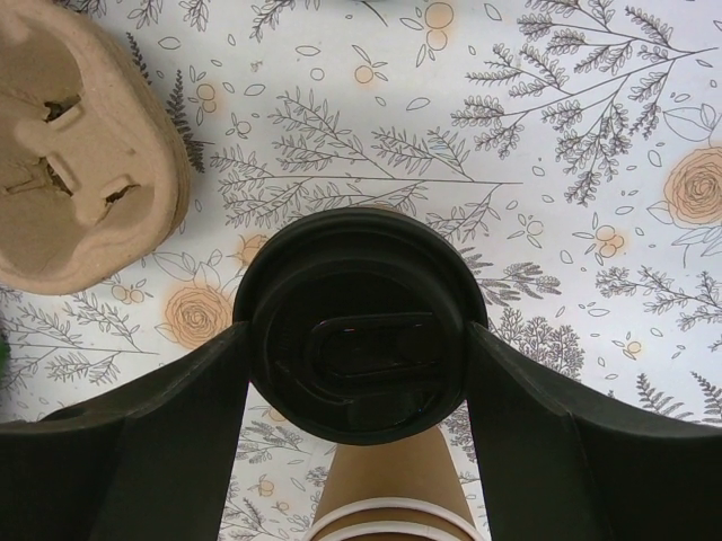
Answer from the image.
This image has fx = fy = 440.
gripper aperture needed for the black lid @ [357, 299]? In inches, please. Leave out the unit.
3.0
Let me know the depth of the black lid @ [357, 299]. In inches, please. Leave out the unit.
5.4
